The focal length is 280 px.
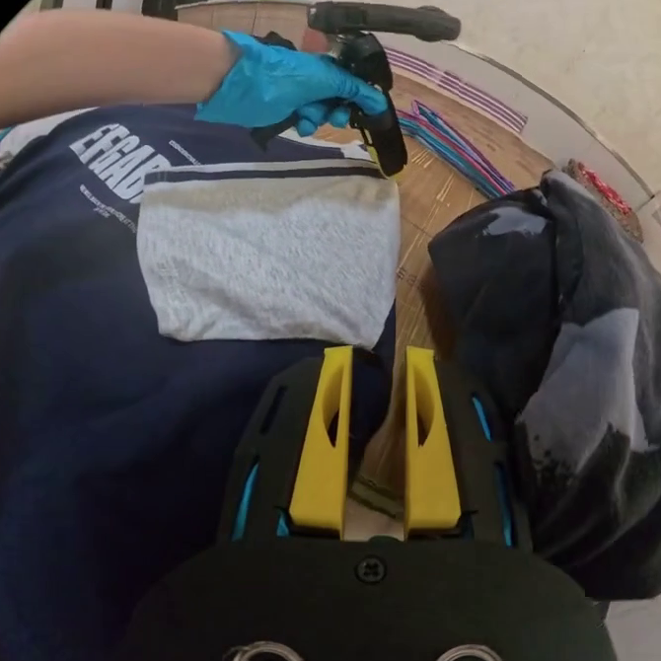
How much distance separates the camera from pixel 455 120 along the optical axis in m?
0.794

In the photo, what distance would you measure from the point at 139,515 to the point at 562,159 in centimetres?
213.2

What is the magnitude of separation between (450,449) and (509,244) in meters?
0.144

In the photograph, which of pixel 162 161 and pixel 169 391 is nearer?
pixel 169 391

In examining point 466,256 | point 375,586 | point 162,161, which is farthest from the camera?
point 162,161

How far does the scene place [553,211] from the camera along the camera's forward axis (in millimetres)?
131

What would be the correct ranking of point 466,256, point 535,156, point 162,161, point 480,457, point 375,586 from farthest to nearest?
point 535,156, point 162,161, point 466,256, point 480,457, point 375,586

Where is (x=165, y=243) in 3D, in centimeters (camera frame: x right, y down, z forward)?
(-11.9, -6.3, 17.7)

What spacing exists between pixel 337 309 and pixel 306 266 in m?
0.040

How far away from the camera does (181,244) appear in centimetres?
17.9

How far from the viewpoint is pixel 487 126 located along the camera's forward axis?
98.3 centimetres

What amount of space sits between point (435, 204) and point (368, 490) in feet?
1.175

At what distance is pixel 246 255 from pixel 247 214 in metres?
0.047

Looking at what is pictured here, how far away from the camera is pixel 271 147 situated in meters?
0.281

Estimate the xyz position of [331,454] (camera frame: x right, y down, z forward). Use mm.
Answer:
(0, 34, 71)

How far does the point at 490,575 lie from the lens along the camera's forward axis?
0.034m

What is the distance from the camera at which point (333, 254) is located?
20.7cm

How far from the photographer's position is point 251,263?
18.5 centimetres

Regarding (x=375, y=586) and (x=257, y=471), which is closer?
(x=375, y=586)

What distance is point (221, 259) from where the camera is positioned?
180 millimetres

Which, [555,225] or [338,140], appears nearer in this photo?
[555,225]

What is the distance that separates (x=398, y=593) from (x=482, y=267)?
0.572 feet

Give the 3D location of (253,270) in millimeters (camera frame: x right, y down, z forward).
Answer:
(-52, -40, 182)
